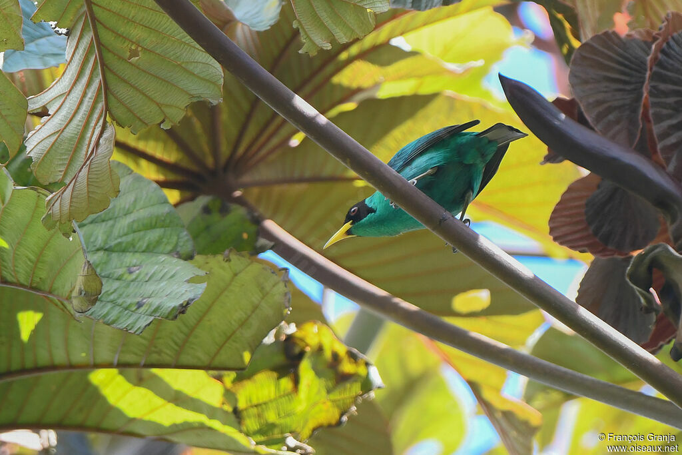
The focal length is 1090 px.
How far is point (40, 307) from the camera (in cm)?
58.1
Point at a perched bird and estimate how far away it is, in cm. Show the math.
Pixel: (434, 176)
Endpoints: (324, 247), (515, 128)
Span in the image = sqrt((515 - 324)**2 + (247 - 128)**2) = 225 px
Real span ~ 13.7 cm
Distance = focal length * real span / span in the image = 1090 * 13.7 / 225 = 66.4 cm
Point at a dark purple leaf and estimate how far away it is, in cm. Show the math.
Pixel: (611, 83)
Endpoints: (605, 31), (618, 142)
Span in the image = sqrt((618 - 605)**2 + (142 - 31)**2) = 112 px
Real span ~ 5.5 cm
Distance = focal length * real span / span in the image = 1090 * 5.5 / 112 = 53.5 cm
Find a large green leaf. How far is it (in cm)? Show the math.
Pixel: (411, 251)
Endpoints: (245, 191), (547, 216)
Span in the image = sqrt((547 - 245)**2 + (216 - 191)**2) = 303 px
Real span ~ 19.7 cm
Distance = focal length * real span / span in the image = 1090 * 19.7 / 303 = 70.9 cm
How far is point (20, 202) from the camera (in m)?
0.532
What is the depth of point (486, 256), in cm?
46.0
